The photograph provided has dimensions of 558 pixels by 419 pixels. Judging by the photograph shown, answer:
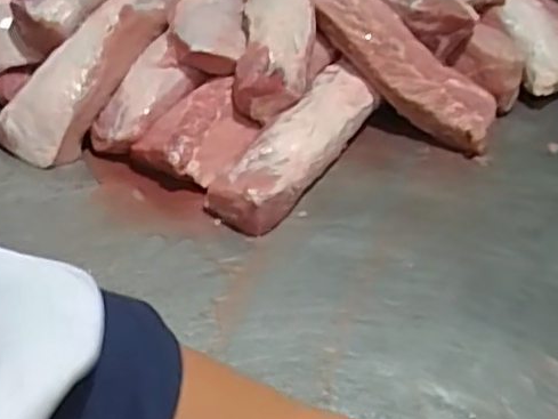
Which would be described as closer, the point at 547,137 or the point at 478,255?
the point at 478,255

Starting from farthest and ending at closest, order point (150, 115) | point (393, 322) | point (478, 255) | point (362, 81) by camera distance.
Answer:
point (362, 81) > point (150, 115) > point (478, 255) > point (393, 322)

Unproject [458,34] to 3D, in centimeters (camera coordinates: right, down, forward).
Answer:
(26.9, -26.3, 108.9)

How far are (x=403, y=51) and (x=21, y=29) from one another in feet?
1.757

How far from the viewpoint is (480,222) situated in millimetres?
883

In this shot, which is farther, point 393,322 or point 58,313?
point 393,322

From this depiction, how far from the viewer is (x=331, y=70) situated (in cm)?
103.6

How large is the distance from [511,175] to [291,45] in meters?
0.347

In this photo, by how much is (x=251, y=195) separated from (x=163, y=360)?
50.5 cm

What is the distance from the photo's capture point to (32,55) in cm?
98.4

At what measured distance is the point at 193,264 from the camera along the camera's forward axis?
0.794 m

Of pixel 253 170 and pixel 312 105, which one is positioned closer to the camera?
pixel 253 170

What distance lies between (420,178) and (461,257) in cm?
17.0

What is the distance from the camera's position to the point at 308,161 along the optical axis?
0.885 m

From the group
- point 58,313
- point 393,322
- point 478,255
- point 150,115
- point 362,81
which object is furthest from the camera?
point 362,81

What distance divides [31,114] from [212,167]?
0.241 meters

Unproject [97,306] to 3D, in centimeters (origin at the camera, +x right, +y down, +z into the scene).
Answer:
(-7.4, 4.0, 28.9)

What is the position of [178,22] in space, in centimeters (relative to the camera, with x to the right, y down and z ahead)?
(-14.0, -26.1, 99.7)

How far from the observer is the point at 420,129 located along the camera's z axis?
3.353 feet

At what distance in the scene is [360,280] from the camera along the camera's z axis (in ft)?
2.554

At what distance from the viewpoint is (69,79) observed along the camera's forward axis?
2.991 ft

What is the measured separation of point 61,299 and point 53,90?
689mm

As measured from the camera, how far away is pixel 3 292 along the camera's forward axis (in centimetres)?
27.2
